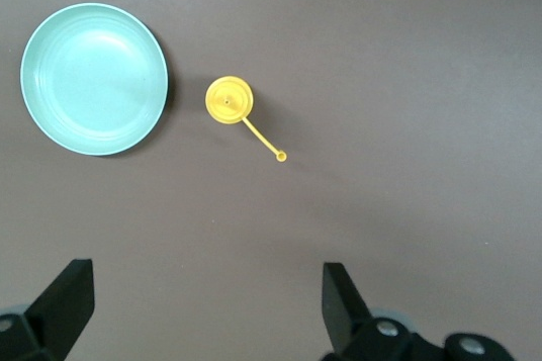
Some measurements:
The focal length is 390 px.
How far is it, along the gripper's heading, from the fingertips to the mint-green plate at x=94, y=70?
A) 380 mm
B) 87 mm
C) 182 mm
A
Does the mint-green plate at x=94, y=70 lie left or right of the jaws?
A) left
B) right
A
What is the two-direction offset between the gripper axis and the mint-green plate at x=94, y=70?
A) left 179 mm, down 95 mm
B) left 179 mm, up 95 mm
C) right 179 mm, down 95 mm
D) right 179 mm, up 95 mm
B
